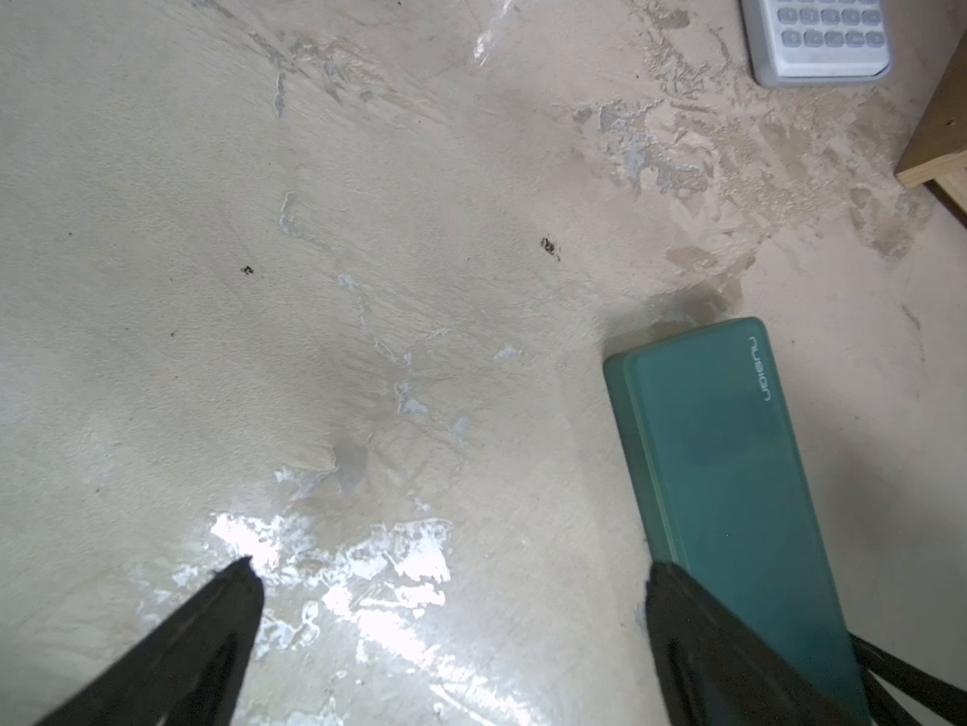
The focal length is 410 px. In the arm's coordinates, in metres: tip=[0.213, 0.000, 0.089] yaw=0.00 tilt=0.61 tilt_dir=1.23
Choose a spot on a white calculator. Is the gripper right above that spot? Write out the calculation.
White calculator: pixel (816, 41)
Spot straight below the gripper: (416, 500)
Error right in the picture ≈ 0.203 m
Error up in the picture ≈ 0.211 m
Picture right, in the arm's axes = (cos(yaw), sin(yaw)) = (cos(0.00), sin(0.00)) = (1.000, 0.000)
Picture up, in the arm's axes = (-sin(yaw), cos(yaw)) = (0.000, 1.000)
Move = error right · picture right + error up · picture up = 0.203 · (1.000, 0.000) + 0.211 · (0.000, 1.000) = (0.203, 0.211) m
Target = tip + move = (0.213, 0.000) + (0.203, 0.211) = (0.416, 0.211) m
Length of the move = √(0.203² + 0.211²) = 0.293 m
Lined up (within 0.02 m)? 0.293 ≥ 0.02, so no
